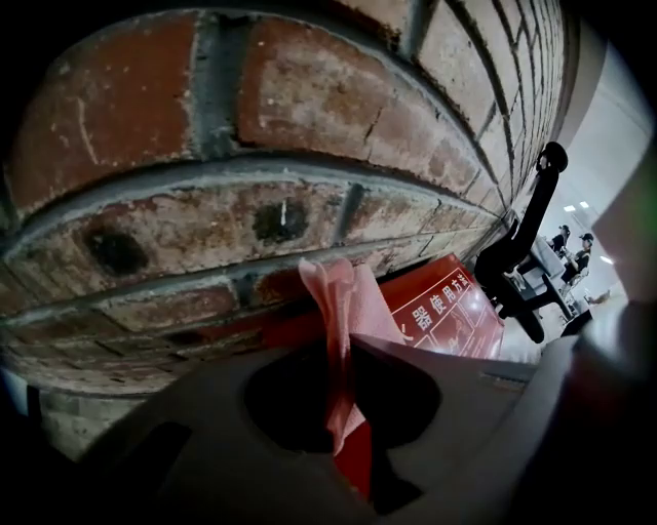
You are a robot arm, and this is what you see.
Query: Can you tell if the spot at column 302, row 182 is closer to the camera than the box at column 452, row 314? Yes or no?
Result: Yes.
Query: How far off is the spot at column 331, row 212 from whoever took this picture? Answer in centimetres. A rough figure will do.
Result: Approx. 9 centimetres.
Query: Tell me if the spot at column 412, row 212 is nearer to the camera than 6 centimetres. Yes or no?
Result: No.
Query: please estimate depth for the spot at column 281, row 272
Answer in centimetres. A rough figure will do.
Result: Approx. 11 centimetres.
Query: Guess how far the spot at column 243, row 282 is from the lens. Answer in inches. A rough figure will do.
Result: Approx. 4 inches.
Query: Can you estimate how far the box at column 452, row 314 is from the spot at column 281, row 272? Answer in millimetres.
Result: Approx. 207 millimetres.
